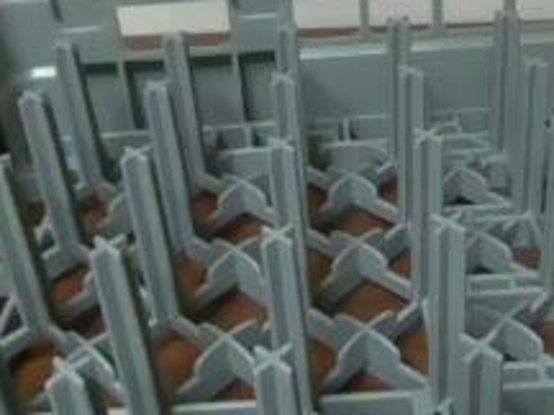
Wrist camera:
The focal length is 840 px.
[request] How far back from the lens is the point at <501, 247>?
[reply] ~0.346 m
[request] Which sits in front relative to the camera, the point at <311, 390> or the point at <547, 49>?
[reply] The point at <311, 390>
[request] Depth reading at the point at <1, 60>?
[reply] ~0.439 m
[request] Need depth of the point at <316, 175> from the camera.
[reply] ~0.419 m
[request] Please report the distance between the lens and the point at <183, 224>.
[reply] ~0.382 m
